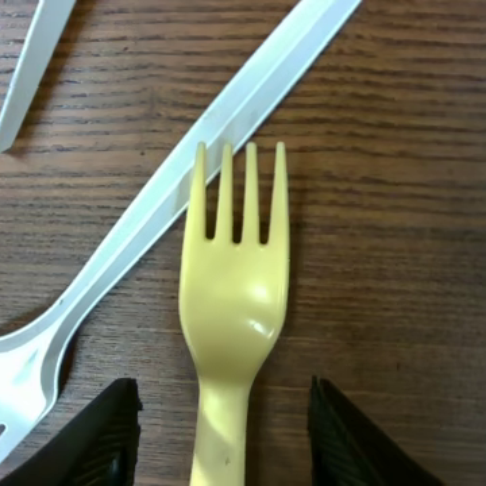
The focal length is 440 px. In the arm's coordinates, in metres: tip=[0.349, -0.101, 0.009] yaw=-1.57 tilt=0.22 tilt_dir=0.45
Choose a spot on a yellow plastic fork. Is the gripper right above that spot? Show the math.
Yellow plastic fork: pixel (232, 290)
Going straight down, the gripper lands at: (224, 382)
Offset right in the picture ~ 0.001 m
Offset up in the picture ~ 0.022 m
Picture right, in the arm's axes = (cos(yaw), sin(yaw)) = (cos(-1.57), sin(-1.57)) = (0.001, -1.000)
Picture up, in the arm's axes = (-sin(yaw), cos(yaw)) = (1.000, 0.001)
Move = offset right * picture right + offset up * picture up = 0.001 * (0.001, -1.000) + 0.022 * (1.000, 0.001) = (0.022, -0.001) m
Target = tip + move = (0.349, -0.101) + (0.022, -0.001) = (0.371, -0.102) m
Length of the move = sqrt(0.022**2 + (-0.001)**2) = 0.022 m
Lined up (within 0.02 m)? 0.022 >= 0.02, so no
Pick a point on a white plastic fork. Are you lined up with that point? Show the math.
White plastic fork: pixel (138, 223)
Going straight down, the gripper lands at: (224, 382)
Offset right in the picture ~ -0.023 m
Offset up in the picture ~ 0.034 m
Picture right, in the arm's axes = (cos(yaw), sin(yaw)) = (cos(-1.57), sin(-1.57)) = (0.001, -1.000)
Picture up, in the arm's axes = (-sin(yaw), cos(yaw)) = (1.000, 0.001)
Move = offset right * picture right + offset up * picture up = -0.023 * (0.001, -1.000) + 0.034 * (1.000, 0.001) = (0.034, 0.023) m
Target = tip + move = (0.349, -0.101) + (0.034, 0.023) = (0.383, -0.078) m
Length of the move = sqrt(0.034**2 + 0.023**2) = 0.041 m
Lined up (within 0.02 m)? 0.041 >= 0.02, so no
